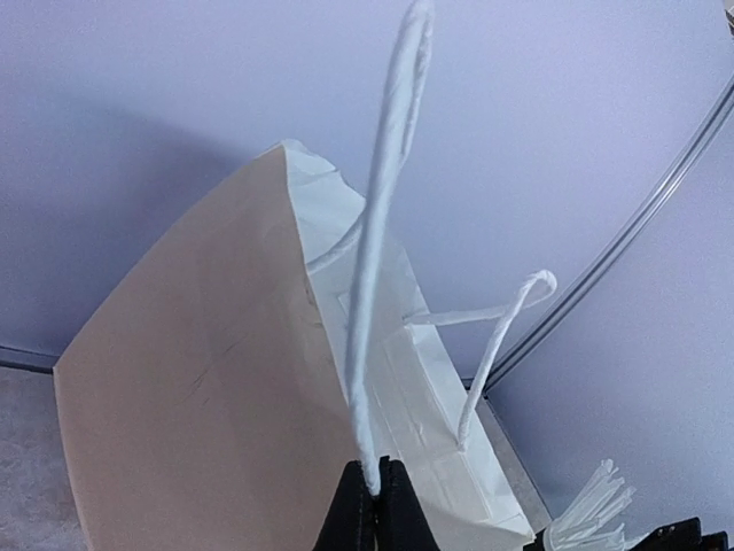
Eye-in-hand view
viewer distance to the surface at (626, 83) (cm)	45.3
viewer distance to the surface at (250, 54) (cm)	29.3
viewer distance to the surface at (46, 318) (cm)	37.7
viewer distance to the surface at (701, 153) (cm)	59.6
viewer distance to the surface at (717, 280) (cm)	55.9
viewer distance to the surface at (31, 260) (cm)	32.4
